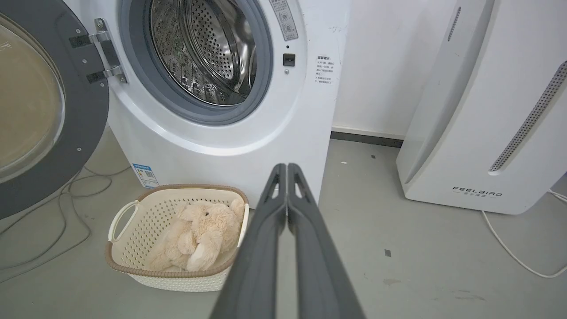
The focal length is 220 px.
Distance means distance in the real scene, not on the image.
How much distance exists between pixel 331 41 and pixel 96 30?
0.503m

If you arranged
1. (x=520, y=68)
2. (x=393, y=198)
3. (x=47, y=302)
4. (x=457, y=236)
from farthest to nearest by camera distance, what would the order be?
(x=393, y=198) > (x=457, y=236) > (x=47, y=302) > (x=520, y=68)

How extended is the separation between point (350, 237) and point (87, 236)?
80.8 centimetres

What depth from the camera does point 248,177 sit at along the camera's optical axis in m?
0.603

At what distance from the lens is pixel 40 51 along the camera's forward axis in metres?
0.363

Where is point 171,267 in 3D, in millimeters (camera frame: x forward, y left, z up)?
(546, 281, -281)

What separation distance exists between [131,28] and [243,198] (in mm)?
457

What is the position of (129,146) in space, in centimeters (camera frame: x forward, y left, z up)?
(65.2, 46.2, 3.0)

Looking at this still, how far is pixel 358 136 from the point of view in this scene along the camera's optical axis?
1.015 metres

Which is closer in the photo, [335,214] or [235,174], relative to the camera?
[235,174]

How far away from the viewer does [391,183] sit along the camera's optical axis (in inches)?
32.80

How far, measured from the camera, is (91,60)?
45.0cm

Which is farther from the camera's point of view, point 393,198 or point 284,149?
point 393,198

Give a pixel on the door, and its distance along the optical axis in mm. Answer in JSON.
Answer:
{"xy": [40, 115], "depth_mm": 387}

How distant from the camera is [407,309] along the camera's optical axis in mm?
505

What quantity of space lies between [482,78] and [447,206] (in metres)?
0.460

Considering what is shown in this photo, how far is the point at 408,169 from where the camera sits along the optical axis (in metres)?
0.749

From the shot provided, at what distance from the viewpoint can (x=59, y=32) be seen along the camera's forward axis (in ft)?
1.264
